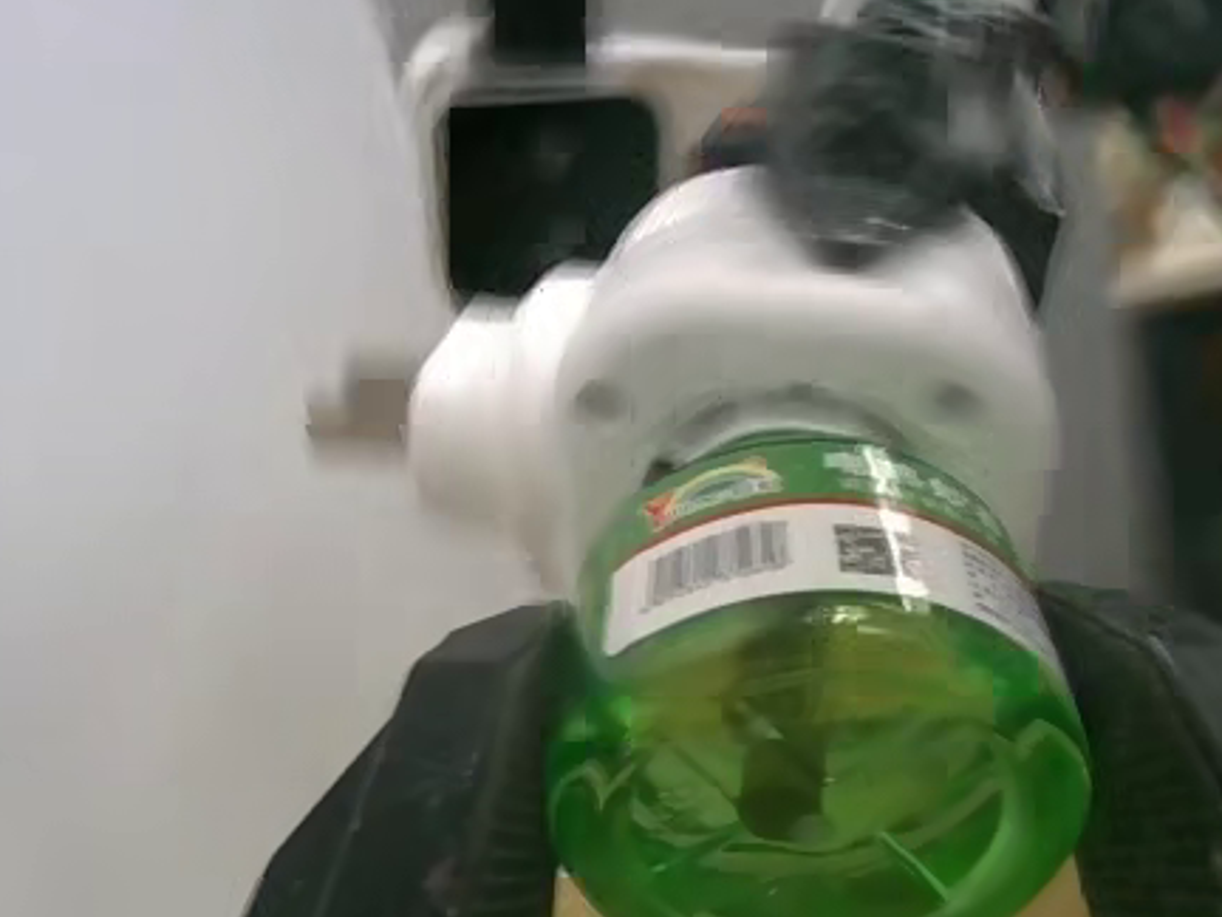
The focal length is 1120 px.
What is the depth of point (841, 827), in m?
0.090
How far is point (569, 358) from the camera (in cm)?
11.2
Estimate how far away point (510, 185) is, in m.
0.179
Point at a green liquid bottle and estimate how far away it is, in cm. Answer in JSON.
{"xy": [818, 745], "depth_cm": 8.5}
